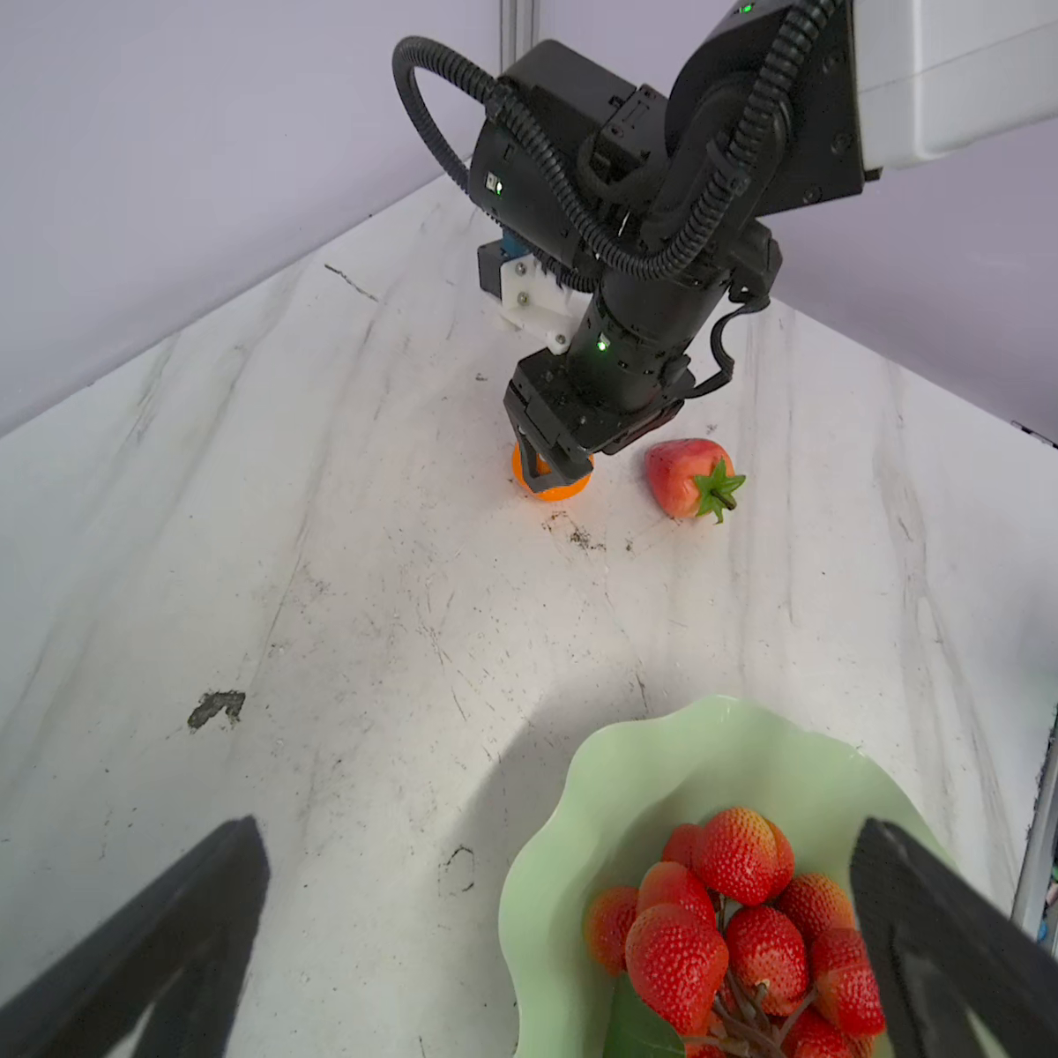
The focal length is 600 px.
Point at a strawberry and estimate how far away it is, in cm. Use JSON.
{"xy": [675, 945], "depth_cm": 23.4}
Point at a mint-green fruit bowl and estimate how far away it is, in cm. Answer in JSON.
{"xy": [658, 773], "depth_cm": 31.9}
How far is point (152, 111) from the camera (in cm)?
43.6
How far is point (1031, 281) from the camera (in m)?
0.525
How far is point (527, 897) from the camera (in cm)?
27.5
